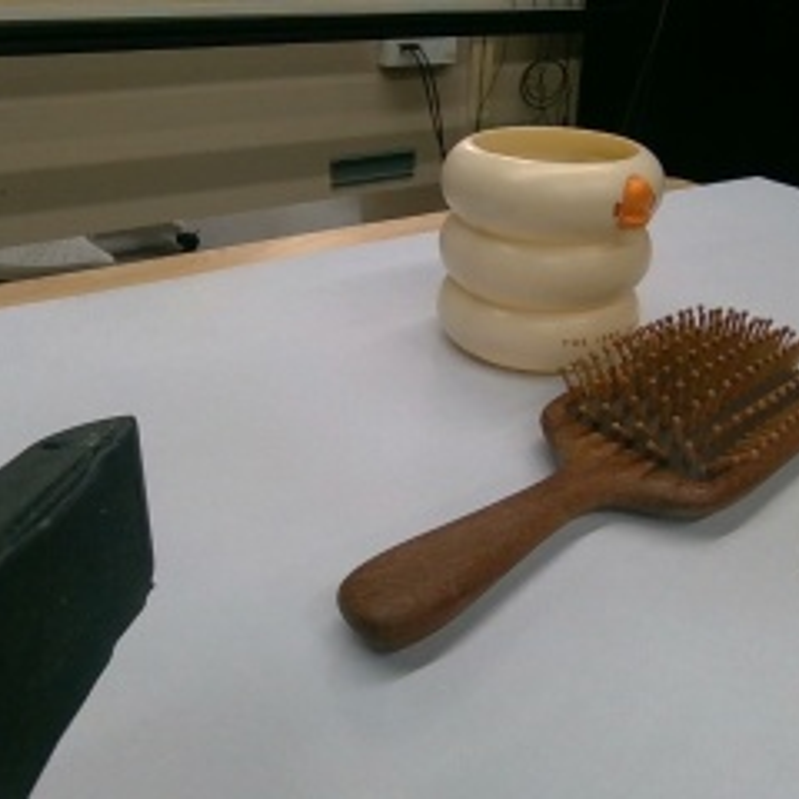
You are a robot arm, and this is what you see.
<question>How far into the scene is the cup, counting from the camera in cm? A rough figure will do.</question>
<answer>31</answer>
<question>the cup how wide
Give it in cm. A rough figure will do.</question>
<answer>10</answer>
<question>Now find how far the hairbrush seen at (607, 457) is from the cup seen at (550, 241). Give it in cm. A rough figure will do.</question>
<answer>10</answer>
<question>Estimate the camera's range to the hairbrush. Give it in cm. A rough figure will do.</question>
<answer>26</answer>
